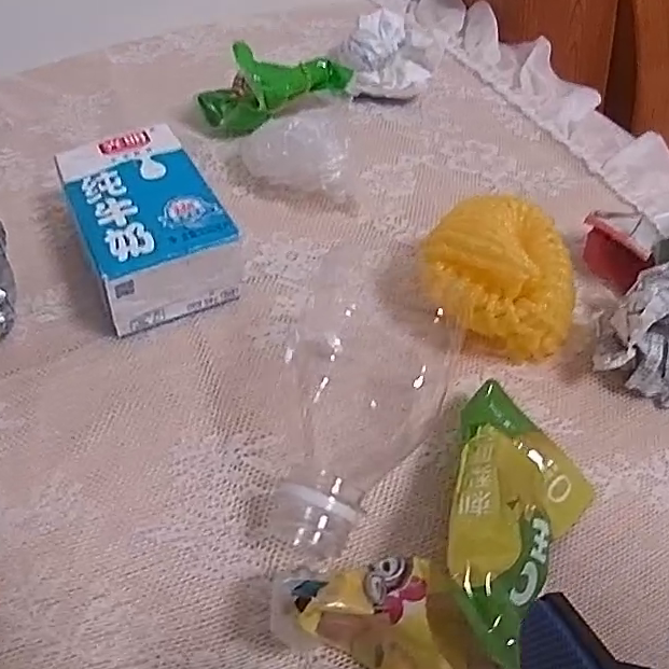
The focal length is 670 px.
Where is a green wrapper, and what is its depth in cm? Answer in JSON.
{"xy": [259, 94], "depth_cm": 34.6}
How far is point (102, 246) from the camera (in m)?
0.28
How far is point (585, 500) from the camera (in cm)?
24.9
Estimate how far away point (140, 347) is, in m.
0.30
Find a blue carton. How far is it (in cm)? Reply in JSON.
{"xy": [163, 245], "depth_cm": 27.6}
